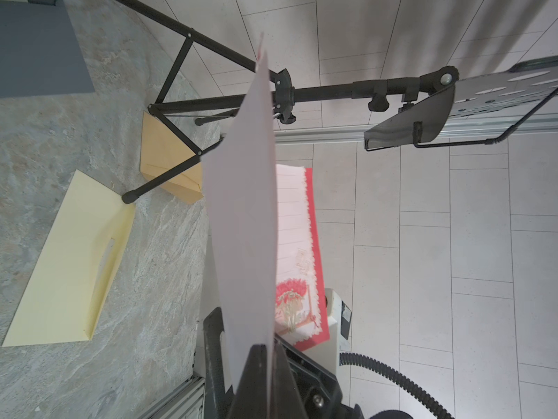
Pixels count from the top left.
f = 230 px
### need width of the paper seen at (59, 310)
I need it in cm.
Roughly 10.9 centimeters.

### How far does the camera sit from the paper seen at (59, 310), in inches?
Roughly 12.6 inches.

